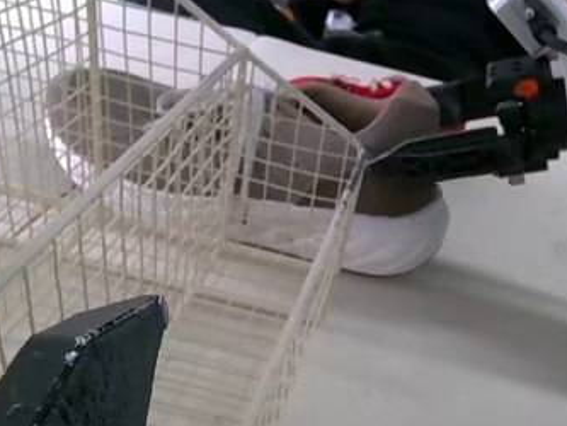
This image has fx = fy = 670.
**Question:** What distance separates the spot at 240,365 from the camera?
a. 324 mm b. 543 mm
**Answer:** a

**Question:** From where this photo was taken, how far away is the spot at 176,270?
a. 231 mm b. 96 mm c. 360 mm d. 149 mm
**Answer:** c

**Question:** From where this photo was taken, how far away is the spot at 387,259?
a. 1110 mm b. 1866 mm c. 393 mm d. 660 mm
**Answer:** c

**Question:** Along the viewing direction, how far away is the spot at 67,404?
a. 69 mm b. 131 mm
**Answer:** a

